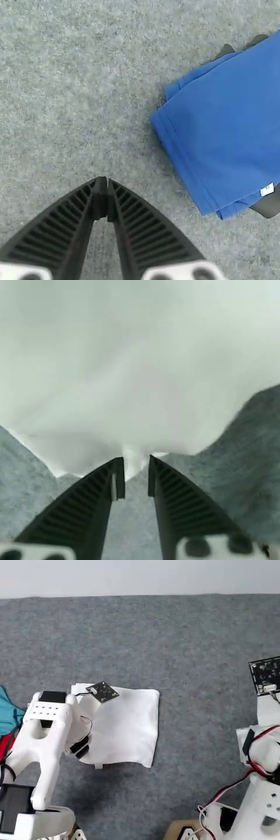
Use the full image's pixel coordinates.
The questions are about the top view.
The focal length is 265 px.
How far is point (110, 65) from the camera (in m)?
0.28
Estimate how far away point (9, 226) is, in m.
0.25
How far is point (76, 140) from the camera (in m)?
0.27
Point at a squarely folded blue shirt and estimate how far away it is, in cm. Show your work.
Pixel: (236, 124)
Edge pixels: (210, 62), (275, 185)
Size in the image = sqrt((275 - 210)^2 + (185 - 62)^2) = 139 px
Actual size: about 14.4 cm
Depth = focal length * actual size / size in the image = 265 * 14.4 / 139 = 27.5 cm
